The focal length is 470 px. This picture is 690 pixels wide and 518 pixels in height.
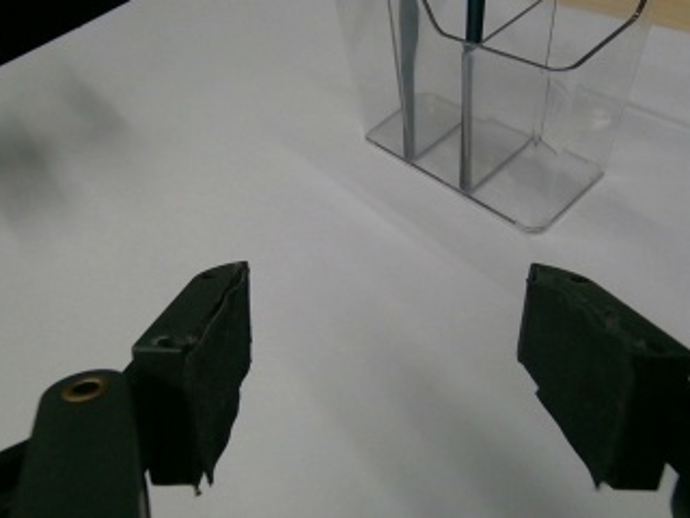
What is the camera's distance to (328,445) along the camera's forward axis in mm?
184

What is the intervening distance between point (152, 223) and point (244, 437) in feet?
0.52

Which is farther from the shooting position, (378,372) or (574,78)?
(378,372)

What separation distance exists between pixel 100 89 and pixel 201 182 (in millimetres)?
202

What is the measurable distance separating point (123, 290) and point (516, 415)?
8.31 inches

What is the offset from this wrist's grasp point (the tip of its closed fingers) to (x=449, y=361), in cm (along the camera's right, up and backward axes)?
(3.5, -3.6, -8.1)

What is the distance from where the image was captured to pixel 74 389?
0.216 feet

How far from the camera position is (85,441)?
2.20 inches

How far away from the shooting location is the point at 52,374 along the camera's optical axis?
237 mm

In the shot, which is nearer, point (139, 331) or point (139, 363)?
point (139, 363)

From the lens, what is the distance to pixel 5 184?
35.8 centimetres

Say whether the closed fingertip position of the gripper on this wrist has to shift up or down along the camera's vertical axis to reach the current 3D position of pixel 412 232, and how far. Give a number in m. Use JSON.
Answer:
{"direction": "up", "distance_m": 0.020}

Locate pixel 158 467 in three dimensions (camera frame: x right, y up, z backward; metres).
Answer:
(-0.028, -0.032, -0.071)

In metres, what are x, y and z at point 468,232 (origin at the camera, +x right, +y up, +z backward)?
(0.061, 0.013, -0.233)

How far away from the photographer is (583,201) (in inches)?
9.05

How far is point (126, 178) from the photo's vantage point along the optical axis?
329 millimetres

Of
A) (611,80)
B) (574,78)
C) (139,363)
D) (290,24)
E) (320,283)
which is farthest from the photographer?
(290,24)

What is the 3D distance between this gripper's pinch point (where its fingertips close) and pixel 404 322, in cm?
10.1

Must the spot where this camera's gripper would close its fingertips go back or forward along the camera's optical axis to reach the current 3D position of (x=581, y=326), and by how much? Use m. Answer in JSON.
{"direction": "back", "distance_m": 0.034}

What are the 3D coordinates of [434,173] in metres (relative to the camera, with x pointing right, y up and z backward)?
(0.049, 0.047, -0.257)

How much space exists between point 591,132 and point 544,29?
0.05m

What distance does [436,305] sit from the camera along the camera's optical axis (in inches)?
8.31

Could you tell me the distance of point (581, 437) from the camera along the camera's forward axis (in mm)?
79

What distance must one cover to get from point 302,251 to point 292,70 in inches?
7.37

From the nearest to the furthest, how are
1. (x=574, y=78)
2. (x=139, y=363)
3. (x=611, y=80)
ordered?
1. (x=139, y=363)
2. (x=574, y=78)
3. (x=611, y=80)

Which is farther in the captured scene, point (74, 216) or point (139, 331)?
point (74, 216)

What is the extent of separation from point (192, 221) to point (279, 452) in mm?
155
